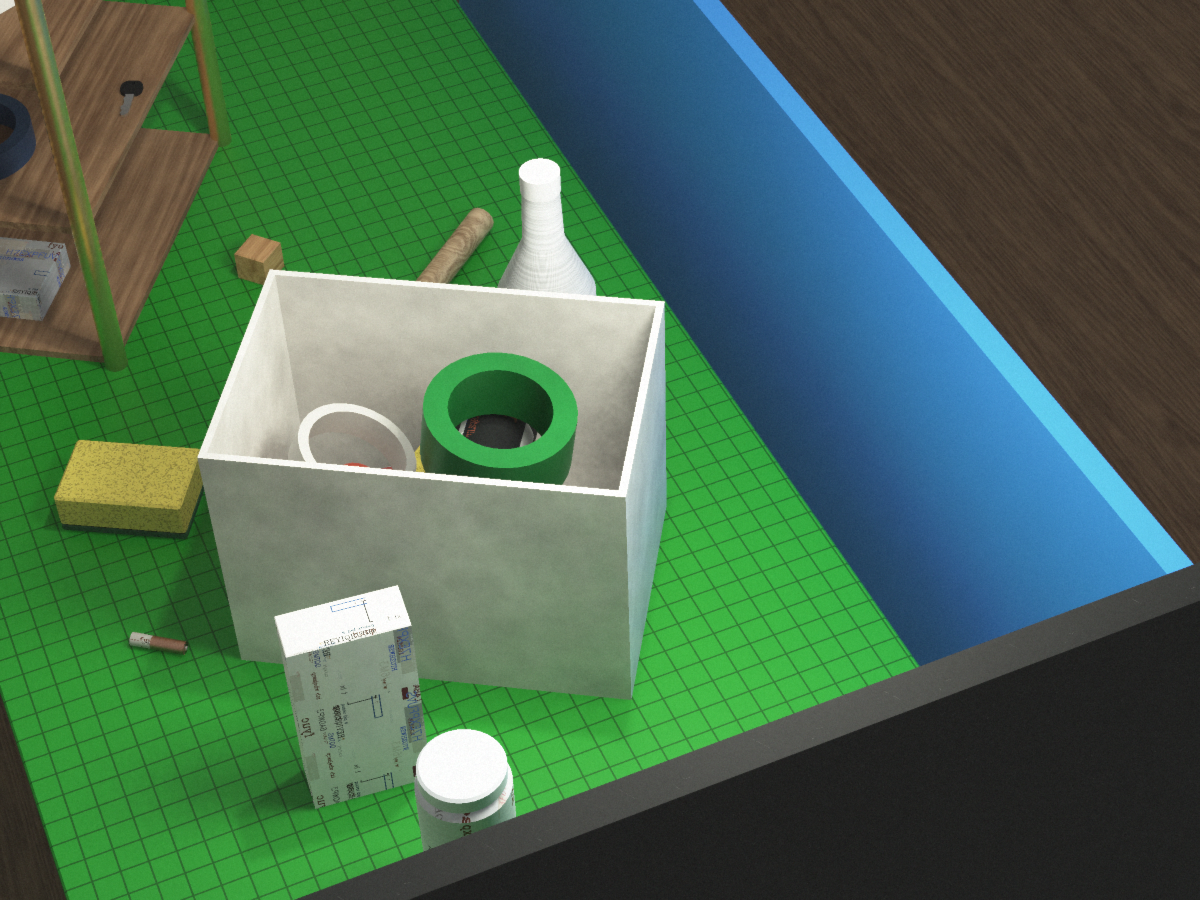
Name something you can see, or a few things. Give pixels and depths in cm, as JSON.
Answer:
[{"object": "battery", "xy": [158, 643], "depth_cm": 174.2}, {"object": "box", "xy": [354, 694], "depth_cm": 156.7}]

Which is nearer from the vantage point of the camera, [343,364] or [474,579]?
[474,579]

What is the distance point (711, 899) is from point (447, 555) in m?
0.601

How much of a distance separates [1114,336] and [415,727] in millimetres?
1751

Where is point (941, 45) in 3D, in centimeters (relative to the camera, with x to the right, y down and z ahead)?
(53.7, -63.6, 359.4)

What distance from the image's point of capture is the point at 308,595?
167.3 centimetres

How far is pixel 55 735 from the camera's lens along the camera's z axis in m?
1.695

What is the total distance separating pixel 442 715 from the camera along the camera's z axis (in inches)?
66.84

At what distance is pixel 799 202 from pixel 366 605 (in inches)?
21.12

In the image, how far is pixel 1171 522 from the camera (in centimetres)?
287.0

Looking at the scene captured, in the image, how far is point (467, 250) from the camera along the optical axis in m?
2.043

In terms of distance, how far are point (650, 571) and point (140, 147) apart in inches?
29.18

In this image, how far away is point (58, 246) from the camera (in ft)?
6.676

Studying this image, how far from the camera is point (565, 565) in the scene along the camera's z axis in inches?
63.22

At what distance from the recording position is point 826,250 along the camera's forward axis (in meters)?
1.830

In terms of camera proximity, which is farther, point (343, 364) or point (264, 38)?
point (264, 38)

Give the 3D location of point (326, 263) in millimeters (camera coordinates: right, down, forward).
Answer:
(-247, -168, 2063)

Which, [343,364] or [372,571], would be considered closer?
[372,571]
